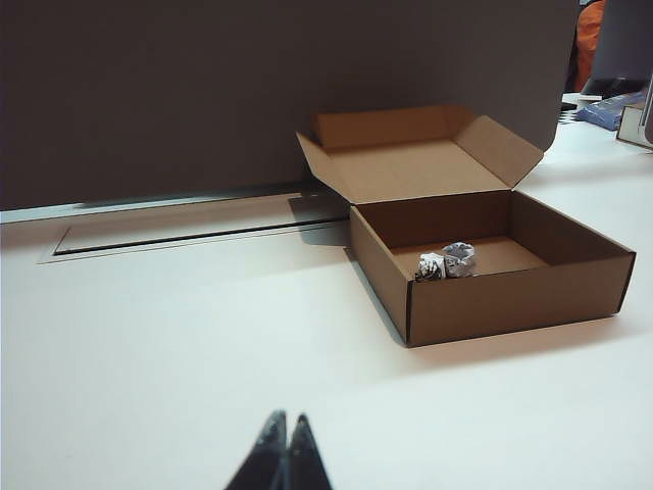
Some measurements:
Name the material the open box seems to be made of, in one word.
Cardboard
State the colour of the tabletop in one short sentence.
The tabletop is white.
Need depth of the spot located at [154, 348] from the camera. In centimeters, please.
39.4
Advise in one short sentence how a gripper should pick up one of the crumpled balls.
Reach in from above and close the jaws gently around one ball so it isn't crushed.
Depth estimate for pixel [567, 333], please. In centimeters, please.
39.9
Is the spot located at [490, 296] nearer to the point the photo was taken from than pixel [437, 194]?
Yep
